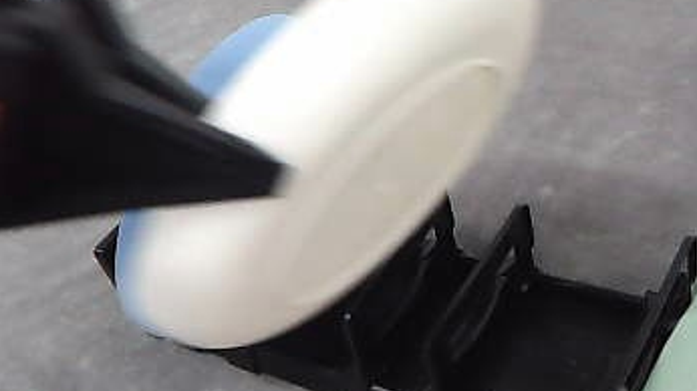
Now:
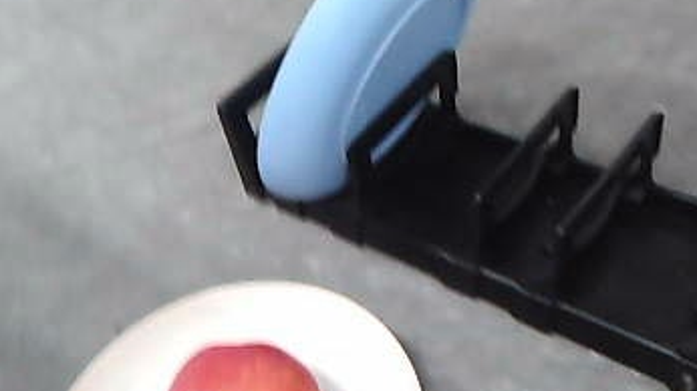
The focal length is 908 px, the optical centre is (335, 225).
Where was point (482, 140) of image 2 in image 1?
hidden
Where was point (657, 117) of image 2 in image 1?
[522, 208]
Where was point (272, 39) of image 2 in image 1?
hidden
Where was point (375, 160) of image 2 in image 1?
hidden
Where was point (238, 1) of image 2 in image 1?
hidden
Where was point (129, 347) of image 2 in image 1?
out of view
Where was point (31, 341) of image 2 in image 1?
out of view
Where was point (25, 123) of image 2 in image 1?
out of view
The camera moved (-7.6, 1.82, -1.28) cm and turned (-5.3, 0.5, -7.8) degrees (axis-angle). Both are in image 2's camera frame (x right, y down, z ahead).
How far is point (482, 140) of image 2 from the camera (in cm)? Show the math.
Same point in image 1: hidden, so can't triangulate
Depth by eye ~ 60.0 cm
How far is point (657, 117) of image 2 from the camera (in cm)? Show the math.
Same point in image 1: (522, 208)
Lens distortion: small
With the camera's turn undone = (522, 208) rotated by (5.3, -0.5, 7.8) degrees = (521, 149)
Disparity in x = 521 - 657 = -136 px
Pixels from centre = 521 - 335 = 186 px
Depth = (focal length * move right - pixels from centre * move ahead) / disparity = (908 * (-7.6) - 186 * (-1.28)) / (-136) = (-6900.8 - (-238.08)) / (-136) = -6662.72 / (-136) = 49.0 cm
